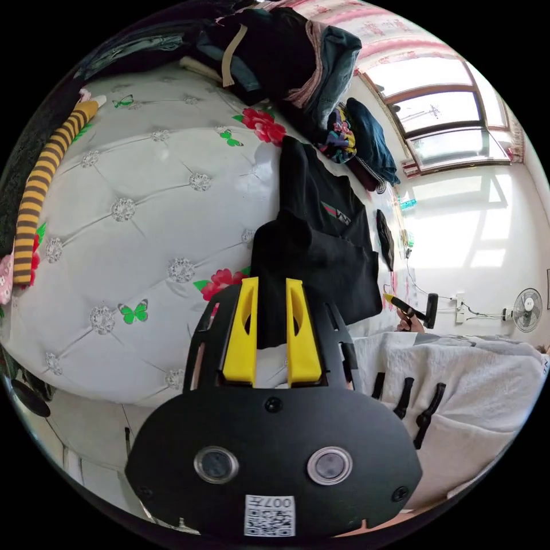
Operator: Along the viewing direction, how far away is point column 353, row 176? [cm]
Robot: 60.3 centimetres
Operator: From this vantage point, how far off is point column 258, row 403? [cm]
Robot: 4.6 centimetres
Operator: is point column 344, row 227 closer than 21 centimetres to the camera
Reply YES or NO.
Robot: NO
